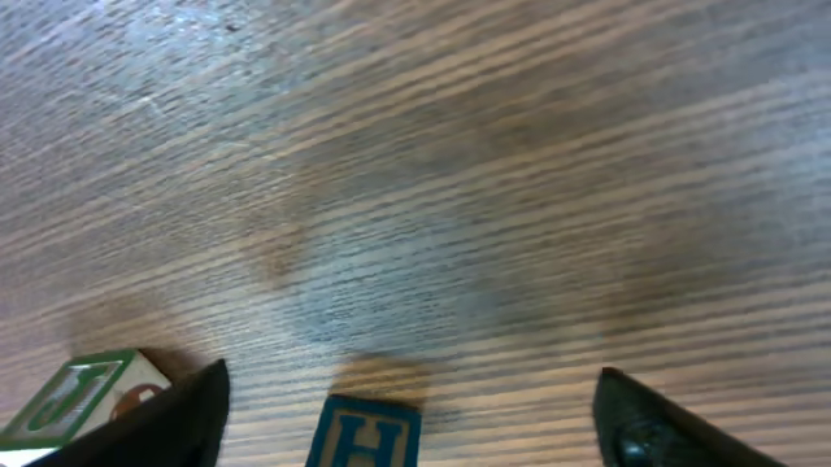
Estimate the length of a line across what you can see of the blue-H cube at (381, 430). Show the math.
Actual size ≈ 3.0 cm
Endpoints: (317, 430), (420, 430)
Apparent size = 420 − 317 = 103 px
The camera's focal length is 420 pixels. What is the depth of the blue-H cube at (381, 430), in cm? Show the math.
Depth = focal length × actual size ÷ apparent size = 420 × 3.0 ÷ 103 = 12.2 cm
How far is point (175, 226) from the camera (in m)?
0.095
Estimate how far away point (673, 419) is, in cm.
6.8
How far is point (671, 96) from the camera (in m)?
0.068
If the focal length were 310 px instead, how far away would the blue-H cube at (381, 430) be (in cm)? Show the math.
Depth = focal length × actual size ÷ apparent size = 310 × 3.0 ÷ 103 = 9.0 cm
